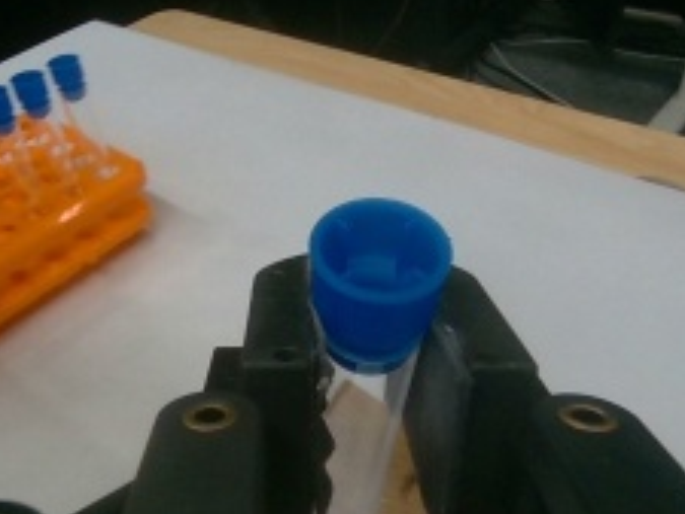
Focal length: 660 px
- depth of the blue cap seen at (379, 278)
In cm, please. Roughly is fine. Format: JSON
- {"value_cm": 7}
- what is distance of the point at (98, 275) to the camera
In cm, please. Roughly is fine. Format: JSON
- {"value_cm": 37}
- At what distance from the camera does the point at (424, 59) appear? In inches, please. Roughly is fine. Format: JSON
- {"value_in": 69}
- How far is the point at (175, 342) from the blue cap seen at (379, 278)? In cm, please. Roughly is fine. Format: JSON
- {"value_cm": 27}
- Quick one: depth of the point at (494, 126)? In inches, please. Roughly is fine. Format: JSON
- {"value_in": 20}
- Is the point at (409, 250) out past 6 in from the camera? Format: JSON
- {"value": false}
